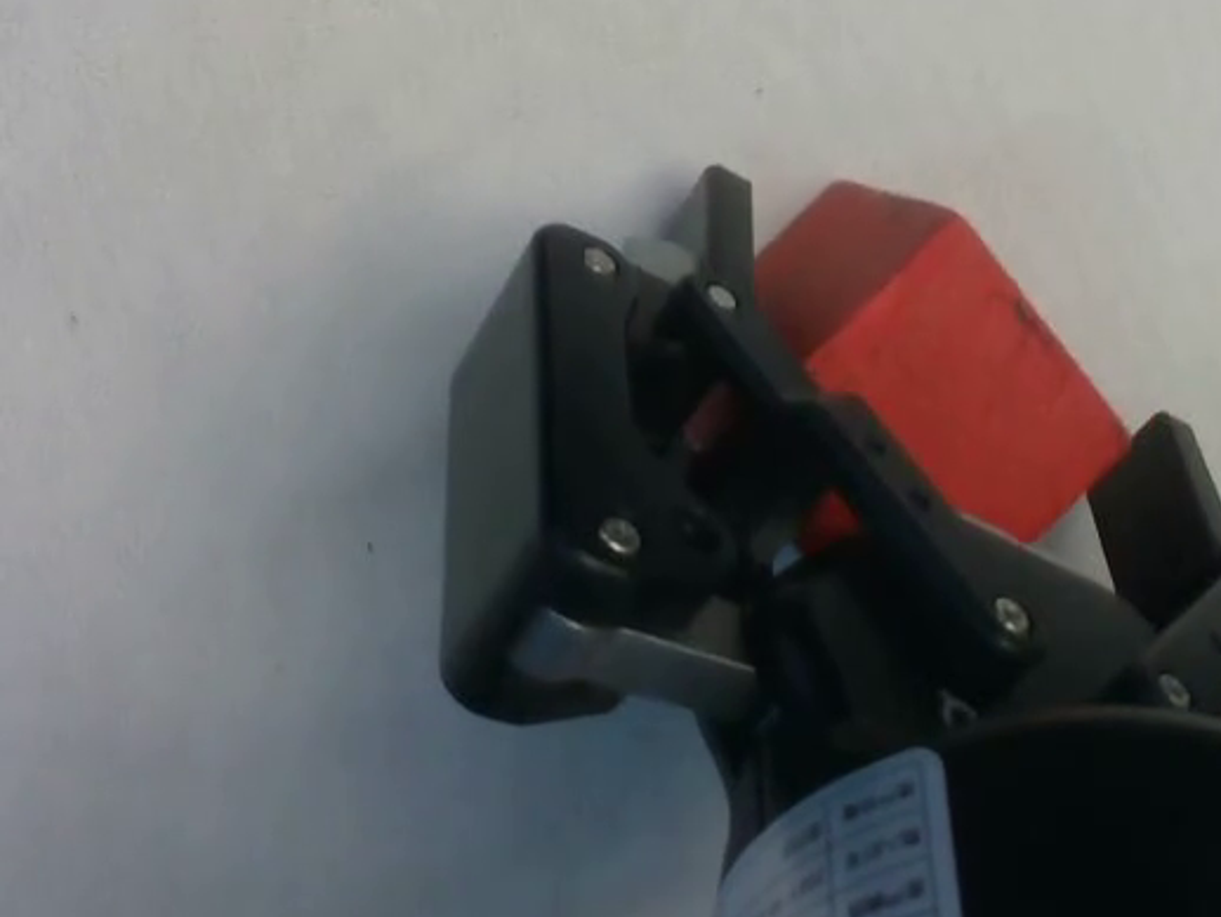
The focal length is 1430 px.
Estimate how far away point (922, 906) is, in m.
0.113
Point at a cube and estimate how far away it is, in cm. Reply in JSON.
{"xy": [944, 352], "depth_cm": 20.5}
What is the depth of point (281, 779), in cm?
24.3
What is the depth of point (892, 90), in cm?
23.9
